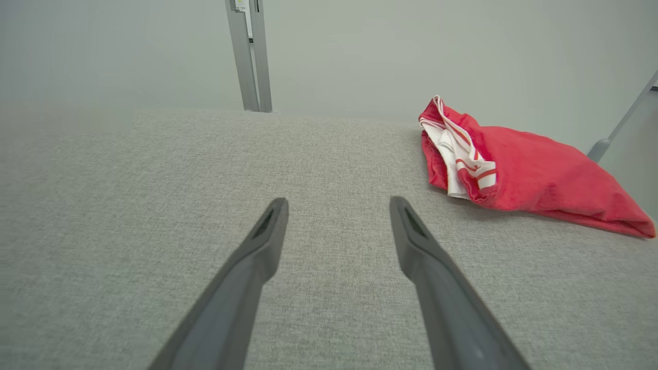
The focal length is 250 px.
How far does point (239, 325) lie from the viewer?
6.2 centimetres

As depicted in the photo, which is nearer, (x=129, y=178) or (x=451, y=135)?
(x=129, y=178)

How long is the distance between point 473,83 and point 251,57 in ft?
1.803

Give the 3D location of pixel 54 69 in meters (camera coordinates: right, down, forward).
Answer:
(-0.735, -0.308, 0.639)

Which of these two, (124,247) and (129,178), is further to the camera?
(129,178)

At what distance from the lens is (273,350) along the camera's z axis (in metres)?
0.134

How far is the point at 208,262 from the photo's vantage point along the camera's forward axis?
0.553 ft

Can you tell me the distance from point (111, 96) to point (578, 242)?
38.83 inches

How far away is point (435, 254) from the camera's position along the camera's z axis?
0.078m

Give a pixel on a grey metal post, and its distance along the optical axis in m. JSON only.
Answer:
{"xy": [249, 56], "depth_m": 0.610}

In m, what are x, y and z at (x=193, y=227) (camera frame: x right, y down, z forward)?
(-0.101, 0.033, 0.190)

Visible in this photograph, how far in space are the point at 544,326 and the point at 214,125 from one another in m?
0.369

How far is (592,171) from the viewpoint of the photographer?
23.4 cm

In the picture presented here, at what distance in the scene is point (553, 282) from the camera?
0.173 meters

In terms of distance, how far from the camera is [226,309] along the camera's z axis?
62mm

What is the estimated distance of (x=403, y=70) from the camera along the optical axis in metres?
0.611

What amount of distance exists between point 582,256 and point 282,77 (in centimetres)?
63.6

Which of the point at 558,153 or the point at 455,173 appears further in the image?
the point at 558,153
